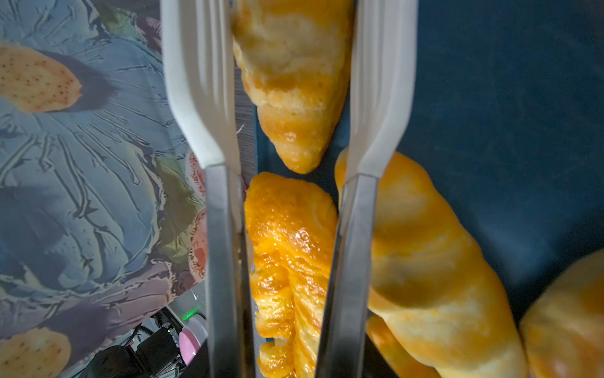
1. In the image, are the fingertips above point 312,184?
No.
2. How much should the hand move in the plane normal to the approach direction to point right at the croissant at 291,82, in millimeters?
3 millimeters to the right and 86 millimeters up.
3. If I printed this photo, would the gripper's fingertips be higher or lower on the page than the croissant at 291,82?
Lower.
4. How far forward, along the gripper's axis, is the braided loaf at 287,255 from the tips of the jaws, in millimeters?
43 millimeters.
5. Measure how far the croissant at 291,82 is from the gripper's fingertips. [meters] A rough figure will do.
0.10 meters.
